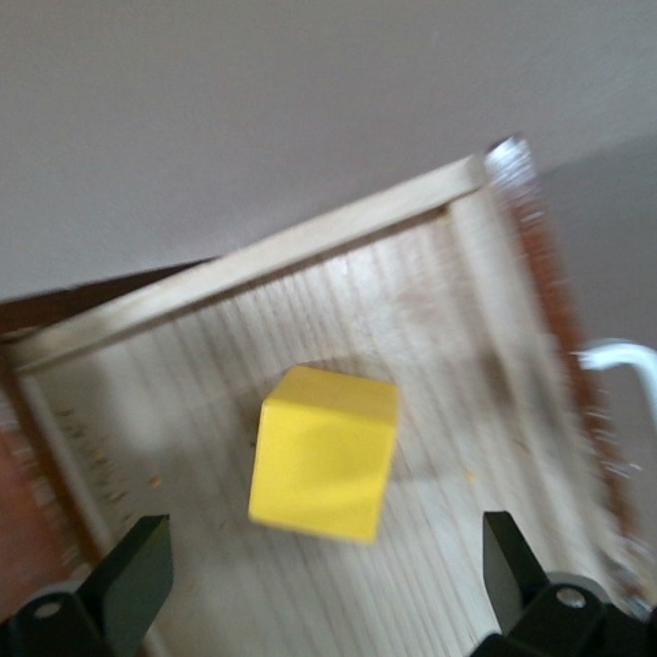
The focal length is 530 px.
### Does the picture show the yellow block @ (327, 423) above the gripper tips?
Yes.

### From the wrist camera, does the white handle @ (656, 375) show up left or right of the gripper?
Right.

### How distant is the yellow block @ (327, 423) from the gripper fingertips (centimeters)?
3.9 centimeters.

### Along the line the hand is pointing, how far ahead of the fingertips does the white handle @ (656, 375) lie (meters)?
0.159 meters.

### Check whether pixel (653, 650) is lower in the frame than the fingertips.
Yes.

